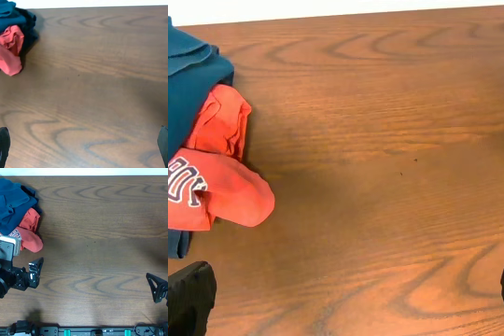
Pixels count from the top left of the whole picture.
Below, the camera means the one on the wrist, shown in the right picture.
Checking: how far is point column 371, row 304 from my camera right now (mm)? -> It's 396 mm away.
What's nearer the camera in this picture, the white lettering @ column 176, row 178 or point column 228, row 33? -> The white lettering @ column 176, row 178 is closer.
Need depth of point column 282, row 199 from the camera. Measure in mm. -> Estimated at 452 mm.
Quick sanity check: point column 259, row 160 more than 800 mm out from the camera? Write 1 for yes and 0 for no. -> 0
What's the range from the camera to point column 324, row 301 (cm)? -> It's 39.5 cm away.
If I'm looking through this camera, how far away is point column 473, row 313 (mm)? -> The depth is 398 mm.
